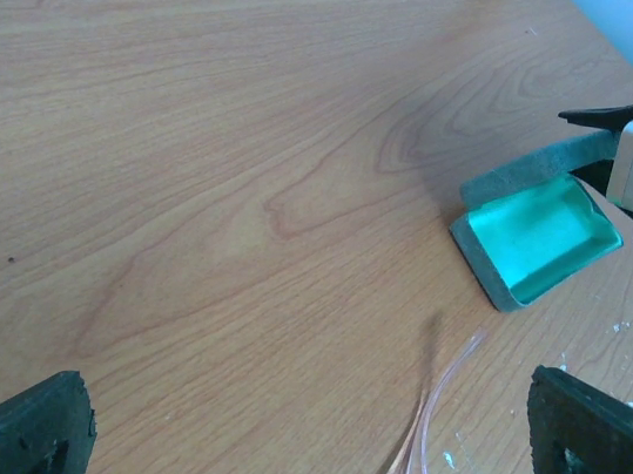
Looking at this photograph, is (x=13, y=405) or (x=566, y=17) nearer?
(x=13, y=405)

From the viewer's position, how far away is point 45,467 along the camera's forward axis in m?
0.081

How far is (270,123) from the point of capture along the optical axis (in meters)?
0.265

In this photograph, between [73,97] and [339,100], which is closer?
[73,97]

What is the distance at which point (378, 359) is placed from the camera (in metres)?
0.225

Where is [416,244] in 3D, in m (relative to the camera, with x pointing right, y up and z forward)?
(0.059, -0.004, 0.276)

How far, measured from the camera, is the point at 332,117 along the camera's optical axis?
0.964 feet

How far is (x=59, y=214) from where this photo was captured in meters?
0.183

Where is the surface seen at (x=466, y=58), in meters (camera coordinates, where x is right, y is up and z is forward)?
(0.139, 0.166, 0.427)

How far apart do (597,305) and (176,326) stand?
11.87 inches

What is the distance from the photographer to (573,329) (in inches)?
12.25

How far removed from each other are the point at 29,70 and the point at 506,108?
14.66 inches

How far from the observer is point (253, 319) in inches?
7.99

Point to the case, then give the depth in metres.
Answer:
(539,242), 0.322 metres

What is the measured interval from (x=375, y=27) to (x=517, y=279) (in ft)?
0.746

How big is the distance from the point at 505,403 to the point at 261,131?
20.0cm

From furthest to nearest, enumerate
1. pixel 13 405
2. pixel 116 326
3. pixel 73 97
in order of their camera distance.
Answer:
pixel 73 97 → pixel 116 326 → pixel 13 405

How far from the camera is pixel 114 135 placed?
0.695ft
